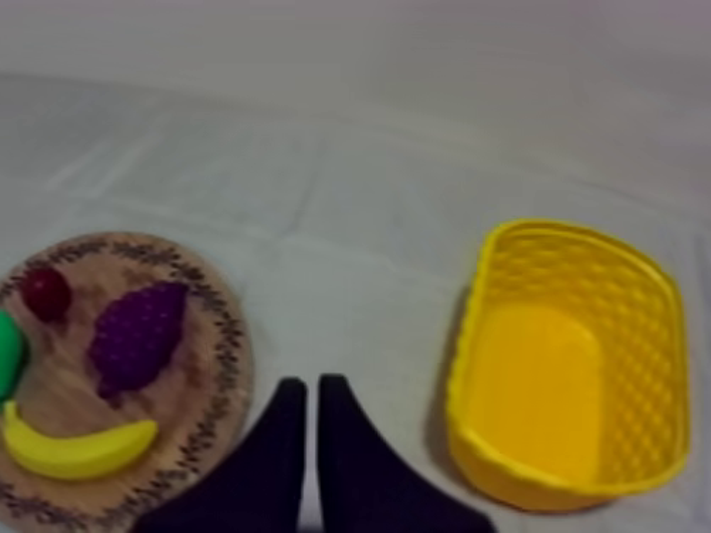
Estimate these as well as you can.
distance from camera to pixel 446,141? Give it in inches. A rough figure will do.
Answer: The depth is 25 in.
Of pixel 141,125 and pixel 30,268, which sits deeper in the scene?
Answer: Pixel 141,125 is the farther one.
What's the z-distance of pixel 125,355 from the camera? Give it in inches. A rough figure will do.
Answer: Around 16 in.
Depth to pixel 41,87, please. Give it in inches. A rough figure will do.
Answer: Close to 27 in.
